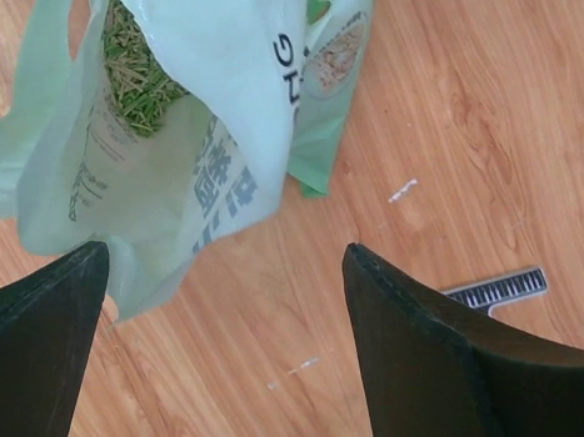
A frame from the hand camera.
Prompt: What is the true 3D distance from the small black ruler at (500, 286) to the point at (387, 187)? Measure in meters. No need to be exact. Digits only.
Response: 0.12

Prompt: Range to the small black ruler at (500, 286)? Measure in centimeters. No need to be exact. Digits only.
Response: 39

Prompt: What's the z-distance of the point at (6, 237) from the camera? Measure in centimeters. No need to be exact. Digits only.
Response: 29

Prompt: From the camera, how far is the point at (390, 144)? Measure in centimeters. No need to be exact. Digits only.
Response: 35

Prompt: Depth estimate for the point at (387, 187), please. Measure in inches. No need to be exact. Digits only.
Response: 14

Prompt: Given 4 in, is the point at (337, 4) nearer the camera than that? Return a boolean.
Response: False

